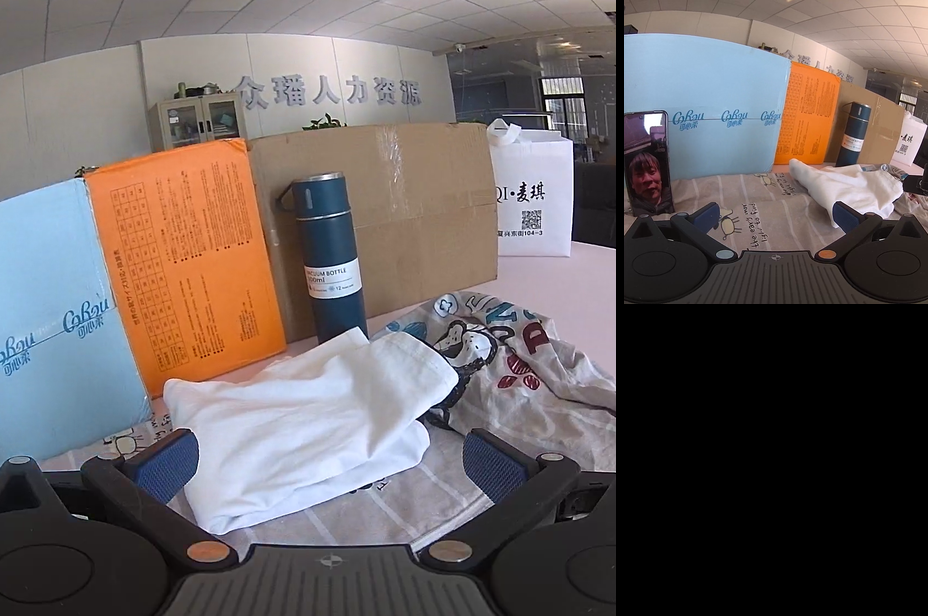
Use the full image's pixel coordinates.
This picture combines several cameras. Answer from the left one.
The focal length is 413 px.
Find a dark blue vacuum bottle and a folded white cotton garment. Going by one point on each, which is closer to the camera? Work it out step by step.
Dark blue vacuum bottle: at (331, 254), depth ≈ 47.6 cm
Folded white cotton garment: at (308, 440), depth ≈ 31.2 cm
Compare the depths: 31.2 < 47.6
Answer: folded white cotton garment
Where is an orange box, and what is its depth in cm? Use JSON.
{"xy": [188, 264], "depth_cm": 47.0}
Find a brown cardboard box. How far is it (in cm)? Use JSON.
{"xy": [418, 199], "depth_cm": 59.5}
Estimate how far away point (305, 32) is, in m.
3.905
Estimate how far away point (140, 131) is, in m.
3.376
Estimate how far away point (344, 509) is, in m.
0.280
